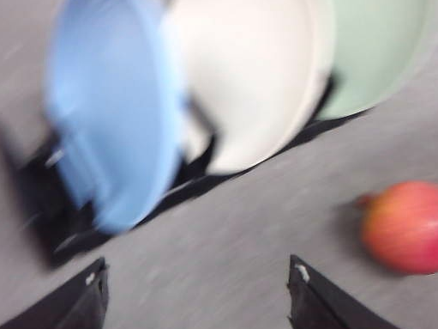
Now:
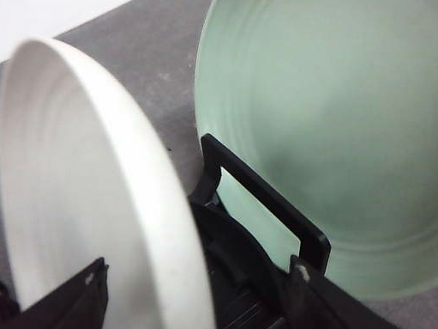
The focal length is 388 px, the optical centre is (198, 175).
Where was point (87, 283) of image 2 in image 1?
on the gripper
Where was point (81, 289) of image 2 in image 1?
on the gripper
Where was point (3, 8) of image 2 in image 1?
out of view
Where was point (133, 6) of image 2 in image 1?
out of view
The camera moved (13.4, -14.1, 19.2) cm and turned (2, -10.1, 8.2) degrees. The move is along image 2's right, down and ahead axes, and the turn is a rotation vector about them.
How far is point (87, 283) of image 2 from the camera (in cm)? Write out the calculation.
Same point in image 1: it moves with the camera, so can't triangulate
Depth by eye ≈ 10.5 cm
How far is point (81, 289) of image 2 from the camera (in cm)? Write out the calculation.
Same point in image 1: it moves with the camera, so can't triangulate
Depth by eye ≈ 10.1 cm
